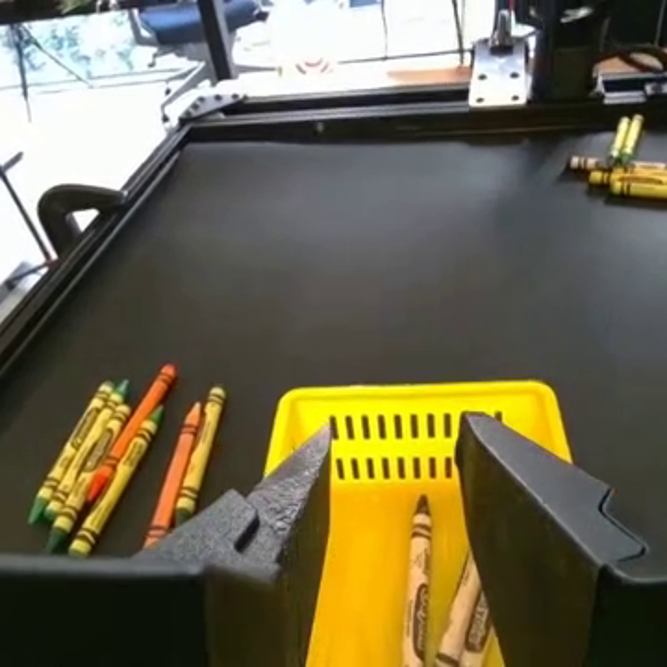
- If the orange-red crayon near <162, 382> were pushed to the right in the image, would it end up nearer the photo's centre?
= yes
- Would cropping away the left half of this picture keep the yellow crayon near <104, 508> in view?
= no
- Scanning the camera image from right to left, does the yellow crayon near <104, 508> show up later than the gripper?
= yes
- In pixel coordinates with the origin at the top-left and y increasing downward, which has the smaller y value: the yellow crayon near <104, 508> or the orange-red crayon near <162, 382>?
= the orange-red crayon
